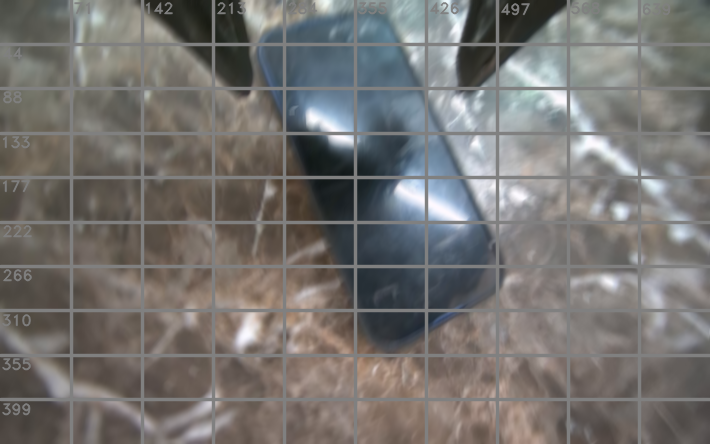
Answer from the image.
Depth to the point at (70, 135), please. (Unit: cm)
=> 11.1 centimeters
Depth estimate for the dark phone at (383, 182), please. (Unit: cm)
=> 11.4 centimeters
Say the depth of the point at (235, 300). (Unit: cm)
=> 10.8 centimeters
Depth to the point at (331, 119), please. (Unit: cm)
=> 11.7 centimeters
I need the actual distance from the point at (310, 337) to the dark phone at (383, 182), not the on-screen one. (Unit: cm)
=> 7.3 centimeters
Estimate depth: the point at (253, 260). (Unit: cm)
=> 11.2 centimeters
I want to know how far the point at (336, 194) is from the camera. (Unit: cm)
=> 11.0 centimeters
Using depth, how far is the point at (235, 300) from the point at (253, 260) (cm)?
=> 1.8 centimeters
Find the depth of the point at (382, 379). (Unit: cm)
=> 11.0 centimeters
